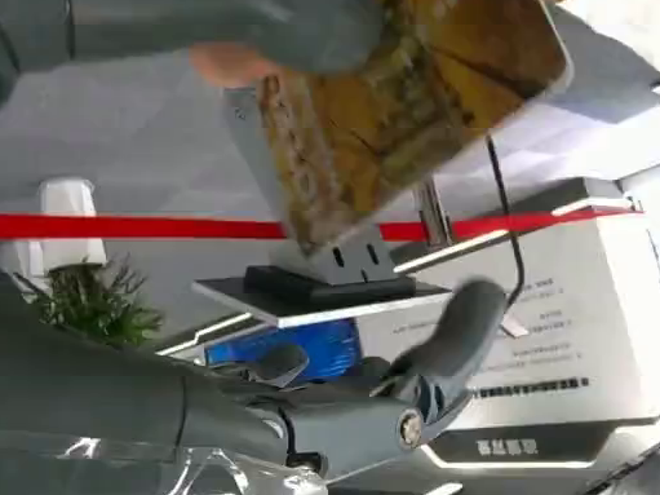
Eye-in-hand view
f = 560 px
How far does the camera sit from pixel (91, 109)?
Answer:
7.4 ft
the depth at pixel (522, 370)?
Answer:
17.6 ft
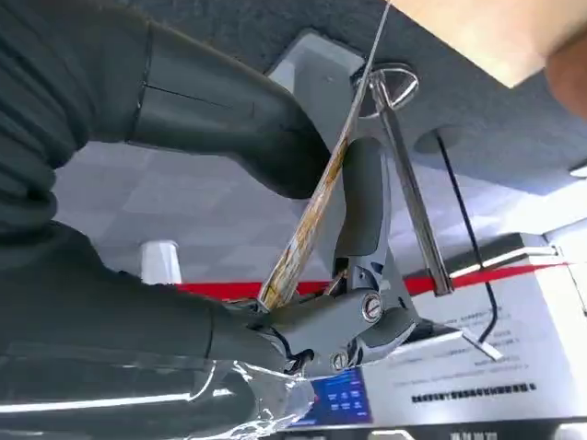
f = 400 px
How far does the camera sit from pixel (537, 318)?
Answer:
14.7 ft
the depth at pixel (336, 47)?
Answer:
4.6 ft
